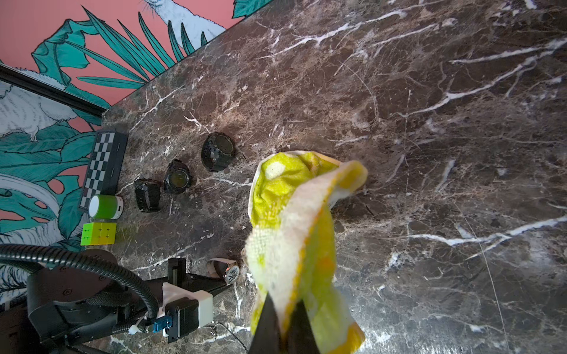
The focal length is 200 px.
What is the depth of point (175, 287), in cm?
26.6
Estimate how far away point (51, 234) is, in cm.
60.7
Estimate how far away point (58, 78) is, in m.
0.615
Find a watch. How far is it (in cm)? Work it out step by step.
Location: (217, 151)
Endpoints: (207, 169), (227, 135)
Size in the image = √((227 − 207)² + (169 − 135)²) = 39 px
True size ≈ 7.7 cm
Depth = focal length × true size ÷ size in the image = 200 × 7.7 ÷ 39 = 39.5 cm
